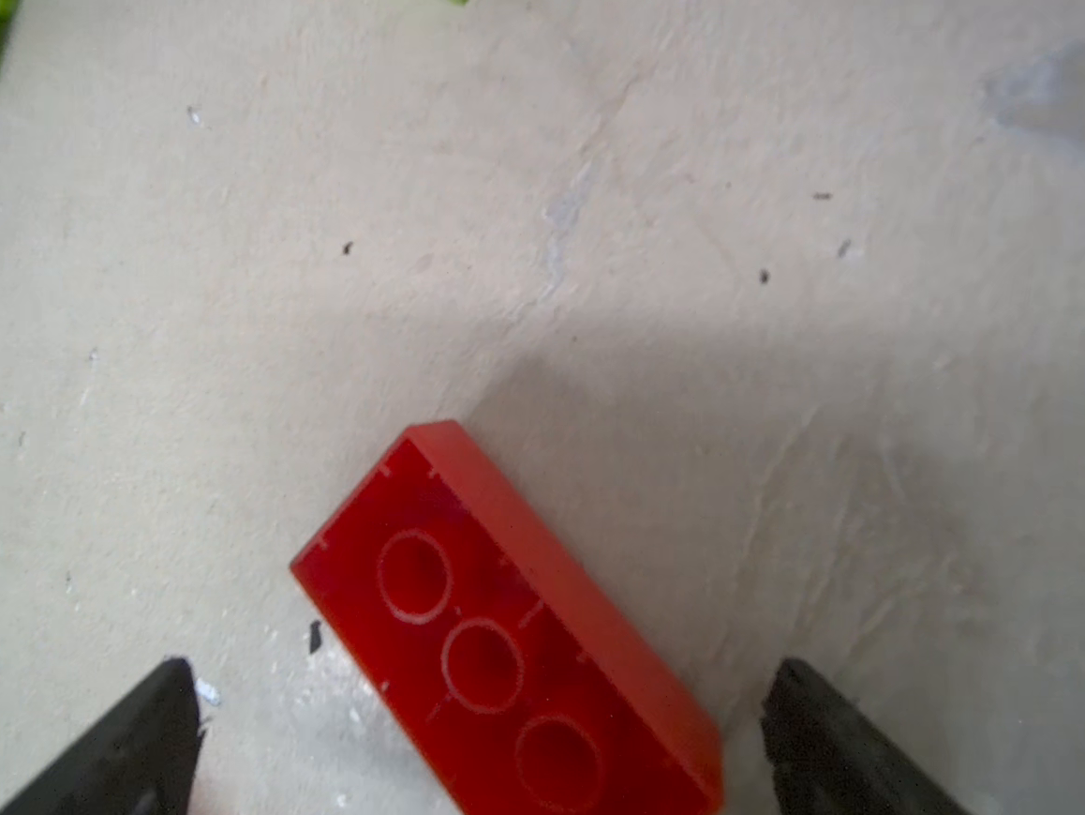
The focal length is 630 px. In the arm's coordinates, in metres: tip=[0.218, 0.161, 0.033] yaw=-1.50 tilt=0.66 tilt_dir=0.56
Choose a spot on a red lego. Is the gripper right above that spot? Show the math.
Red lego: pixel (565, 739)
Spot straight below the gripper: (477, 712)
Offset right in the image ≈ 0.013 m
Offset up in the image ≈ -0.002 m
Image right, in the arm's axes = (cos(yaw), sin(yaw)) = (cos(-1.50), sin(-1.50)) = (0.071, -0.997)
Image up, in the arm's axes = (-sin(yaw), cos(yaw)) = (0.997, 0.071)
Move = offset right * image right + offset up * image up = 0.013 * (0.071, -0.997) + (-0.002) * (0.997, 0.071) = (-0.001, -0.013) m
Goal = tip + move = (0.218, 0.161) + (-0.001, -0.013) = (0.217, 0.148) m
Length of the move = sqrt((-0.001)^2 + (-0.013)^2) = 0.013 m
Lined up (within 0.02 m)? 0.013 < 0.02, so yes
